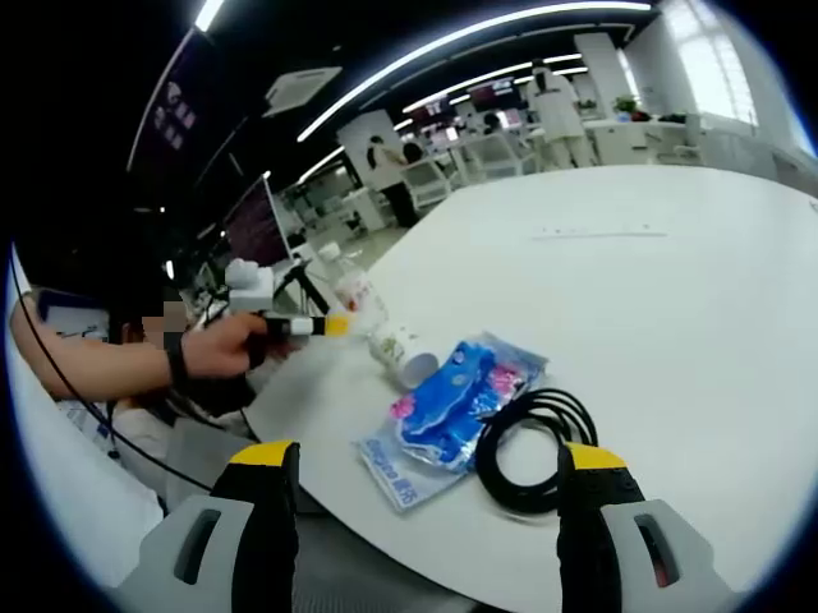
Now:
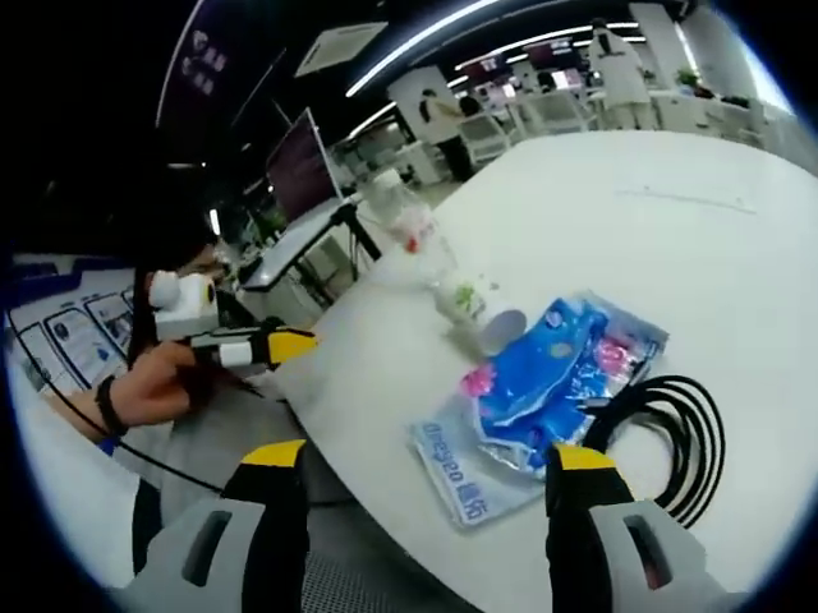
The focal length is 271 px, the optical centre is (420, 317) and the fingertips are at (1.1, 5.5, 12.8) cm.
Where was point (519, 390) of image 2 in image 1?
[430, 410]
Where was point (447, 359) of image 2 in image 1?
[380, 392]
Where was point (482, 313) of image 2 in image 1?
[402, 358]
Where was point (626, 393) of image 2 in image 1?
[510, 406]
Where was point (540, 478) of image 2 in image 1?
[450, 469]
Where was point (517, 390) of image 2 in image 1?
[428, 410]
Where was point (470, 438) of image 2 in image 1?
[397, 445]
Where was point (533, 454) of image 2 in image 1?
[443, 453]
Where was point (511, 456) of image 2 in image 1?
[426, 455]
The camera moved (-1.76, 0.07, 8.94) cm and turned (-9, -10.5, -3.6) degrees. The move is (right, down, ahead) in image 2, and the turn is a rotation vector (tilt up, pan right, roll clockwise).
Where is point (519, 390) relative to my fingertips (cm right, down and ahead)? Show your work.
Same point in image 1: (430, 410)
Lens distortion: too large to triangulate
Depth by eye ≈ 18.4 cm
Right of the camera ≈ 7.2 cm
Down from the camera ≈ 5.3 cm
Offset = (right, down, depth) - fingertips = (7.2, 5.3, 18.4) - (1.1, 5.5, 12.8) = (6.1, -0.2, 5.6) cm
Between the fingers? no
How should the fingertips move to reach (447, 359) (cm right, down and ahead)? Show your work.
Same point in image 1: (380, 392)
Lens distortion: too large to triangulate
Depth by eye ≈ 28.8 cm
Right of the camera = (x - centre x) × depth / focal length = (447 - 420) × 28.8 / 271 = 2.9 cm
Down from the camera = (y - centre y) × depth / focal length = (359 - 317) × 28.8 / 271 = 4.5 cm
Offset = (right, down, depth) - fingertips = (2.9, 4.5, 28.8) - (1.1, 5.5, 12.8) = (1.8, -1.0, 16.0) cm
Between the fingers? no
